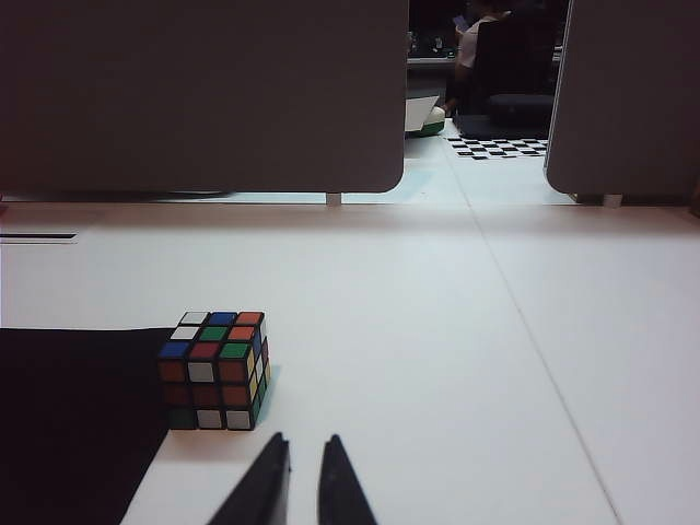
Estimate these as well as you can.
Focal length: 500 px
Which way, and how far, should the hand shift sideways to be centered on the cube at <214, 372>? Answer: Left 82 millimetres.
How far is it, along the gripper's heading, from the fingertips to the cube at <214, 372>? Answer: 164 millimetres.
